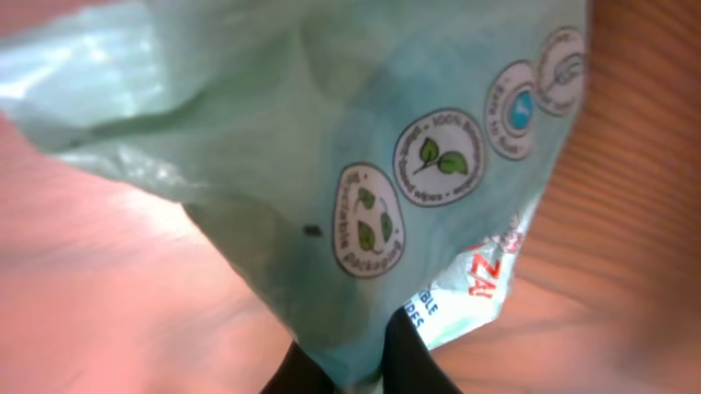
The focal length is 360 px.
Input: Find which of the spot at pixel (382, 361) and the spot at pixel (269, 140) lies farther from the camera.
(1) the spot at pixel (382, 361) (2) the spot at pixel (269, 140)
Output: (2)
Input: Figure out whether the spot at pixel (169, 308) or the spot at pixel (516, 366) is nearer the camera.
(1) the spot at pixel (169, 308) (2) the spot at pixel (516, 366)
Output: (1)
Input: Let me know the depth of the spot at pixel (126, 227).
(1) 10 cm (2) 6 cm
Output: (1)
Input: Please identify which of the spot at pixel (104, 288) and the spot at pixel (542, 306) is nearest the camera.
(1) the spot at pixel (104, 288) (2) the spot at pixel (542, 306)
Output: (1)
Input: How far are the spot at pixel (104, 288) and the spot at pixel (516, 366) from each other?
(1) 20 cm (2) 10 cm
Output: (1)
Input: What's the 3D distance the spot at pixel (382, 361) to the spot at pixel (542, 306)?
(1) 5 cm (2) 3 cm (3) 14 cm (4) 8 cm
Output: (3)
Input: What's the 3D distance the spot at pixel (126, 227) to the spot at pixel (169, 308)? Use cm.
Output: 3 cm.
